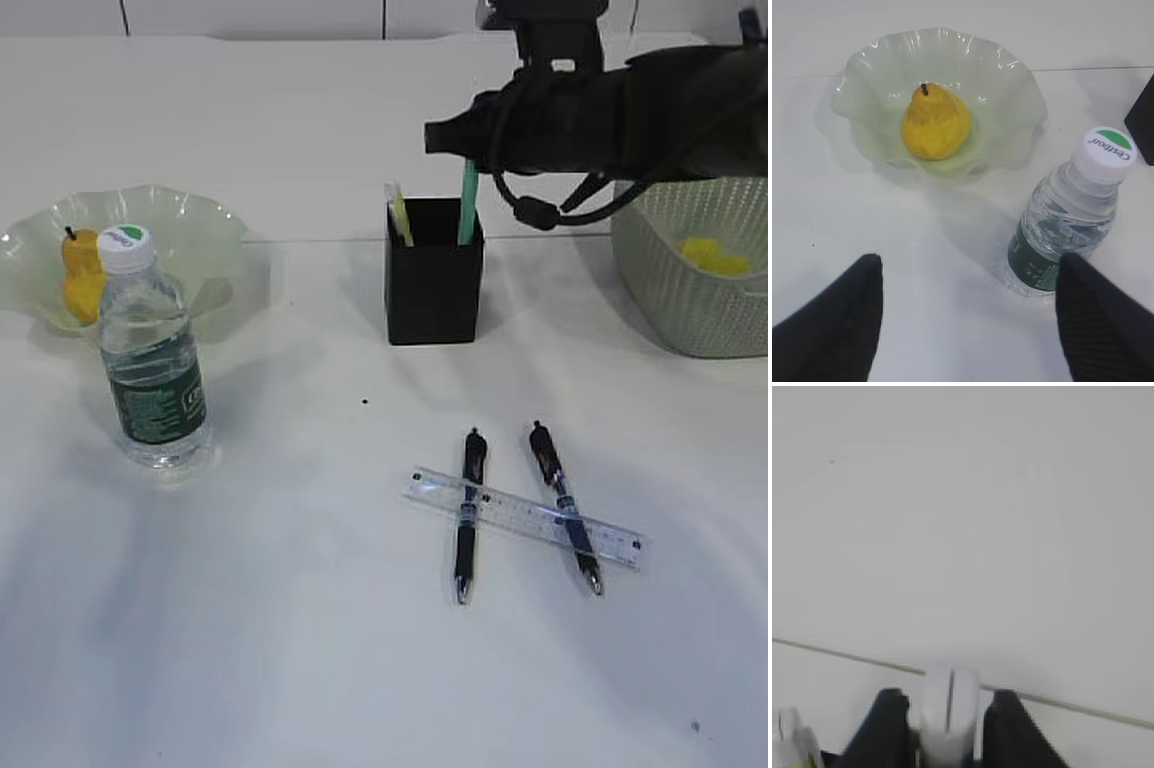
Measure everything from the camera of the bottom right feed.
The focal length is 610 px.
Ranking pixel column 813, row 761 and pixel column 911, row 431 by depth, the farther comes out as pixel column 911, row 431.
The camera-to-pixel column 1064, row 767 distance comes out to 89 mm.
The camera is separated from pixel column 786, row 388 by 563 mm.
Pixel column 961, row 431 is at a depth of 487 mm.
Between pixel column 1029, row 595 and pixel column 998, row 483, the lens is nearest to pixel column 1029, row 595.
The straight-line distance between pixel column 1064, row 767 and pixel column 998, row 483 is 359 mm.
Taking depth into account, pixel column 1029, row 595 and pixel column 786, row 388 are 341 mm apart.
